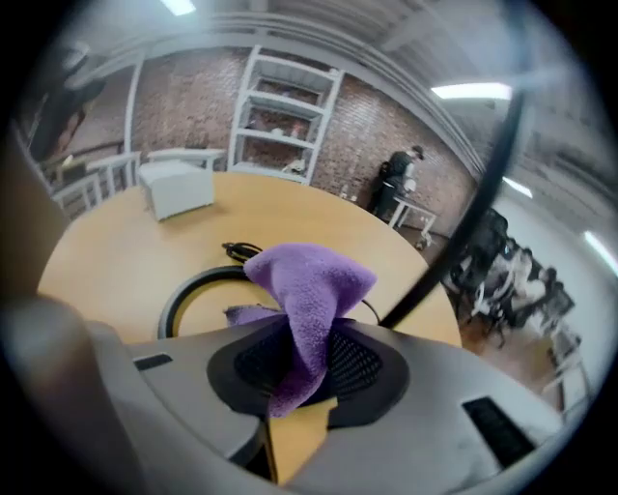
**Calculate the distance from the spot at [406, 154] to the purple fleece cloth located at [311, 289]. Answer in mm.**
2585

**Calculate the distance from the spot at [429, 335] to the spot at [289, 197]. Answer in mm.**
514

**Calculate the distance from the spot at [345, 205] to the spot at [420, 208]. Answer in mm.**
2204

**Calculate the distance from the spot at [379, 147] to the spot at [411, 205]. Answer in mm.**
1108

